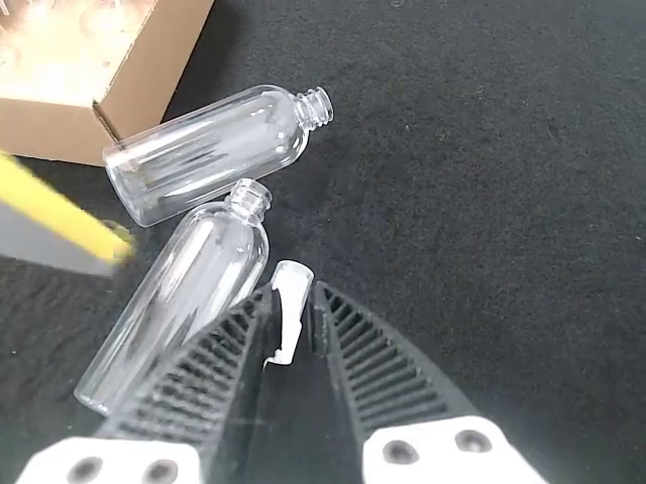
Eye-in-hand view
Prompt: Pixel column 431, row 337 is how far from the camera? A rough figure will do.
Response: 0.20 m

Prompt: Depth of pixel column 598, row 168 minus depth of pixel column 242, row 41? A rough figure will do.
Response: -0.06 m

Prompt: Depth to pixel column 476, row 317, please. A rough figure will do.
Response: 0.20 m

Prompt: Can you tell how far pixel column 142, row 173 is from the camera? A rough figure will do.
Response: 0.21 m

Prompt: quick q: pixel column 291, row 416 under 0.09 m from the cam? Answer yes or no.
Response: no

